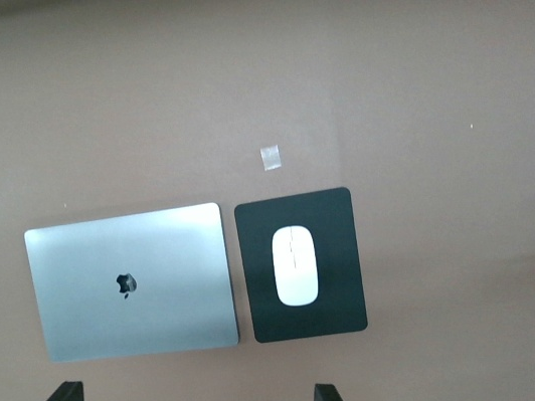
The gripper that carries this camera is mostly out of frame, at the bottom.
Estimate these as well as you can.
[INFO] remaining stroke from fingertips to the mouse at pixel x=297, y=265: 39.8 centimeters.
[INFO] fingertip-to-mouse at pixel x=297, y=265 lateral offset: Right: 11.4 centimeters.
